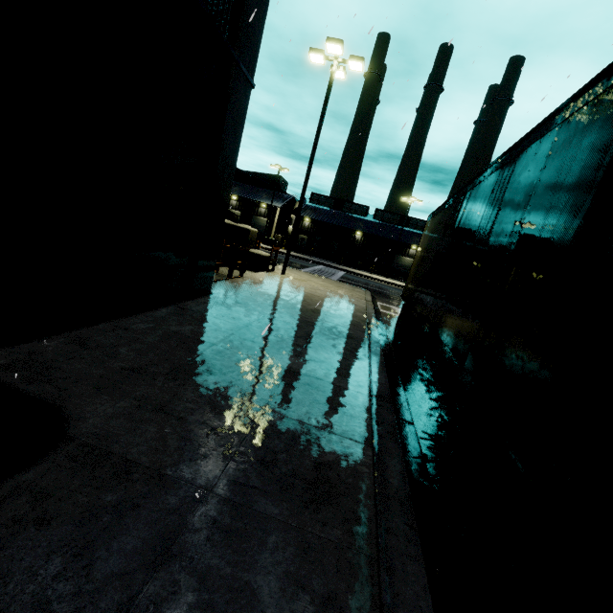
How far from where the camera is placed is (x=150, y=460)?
7.81ft

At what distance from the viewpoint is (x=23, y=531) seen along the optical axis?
5.57ft

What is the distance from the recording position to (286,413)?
3506 mm

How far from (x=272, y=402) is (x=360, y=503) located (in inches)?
58.6

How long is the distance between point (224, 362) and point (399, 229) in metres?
51.2

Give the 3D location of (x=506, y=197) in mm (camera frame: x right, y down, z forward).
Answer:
(2370, -1290, 3637)

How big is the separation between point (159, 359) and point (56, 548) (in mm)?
2409

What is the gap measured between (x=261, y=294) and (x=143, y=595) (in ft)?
26.7

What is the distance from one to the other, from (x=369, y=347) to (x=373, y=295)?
12306mm

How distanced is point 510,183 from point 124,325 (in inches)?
219

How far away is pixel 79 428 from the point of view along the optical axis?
250cm

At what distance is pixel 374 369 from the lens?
5.61 meters

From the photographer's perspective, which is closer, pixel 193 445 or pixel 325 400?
pixel 193 445

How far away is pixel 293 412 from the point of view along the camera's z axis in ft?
11.7

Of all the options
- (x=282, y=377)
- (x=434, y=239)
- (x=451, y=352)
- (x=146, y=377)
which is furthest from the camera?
(x=434, y=239)

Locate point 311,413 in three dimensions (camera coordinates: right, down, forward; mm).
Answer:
(63, 1270, 3645)

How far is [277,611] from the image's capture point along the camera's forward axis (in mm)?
1646

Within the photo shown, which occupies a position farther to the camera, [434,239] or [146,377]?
[434,239]

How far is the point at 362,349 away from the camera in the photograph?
670cm

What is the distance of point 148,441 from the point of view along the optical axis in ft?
8.41

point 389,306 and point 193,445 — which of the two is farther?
point 389,306

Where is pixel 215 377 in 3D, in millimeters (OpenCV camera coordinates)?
(-1139, 898, 3855)

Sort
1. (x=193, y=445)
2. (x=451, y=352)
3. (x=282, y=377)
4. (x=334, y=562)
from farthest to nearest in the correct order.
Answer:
(x=282, y=377) > (x=451, y=352) > (x=193, y=445) > (x=334, y=562)
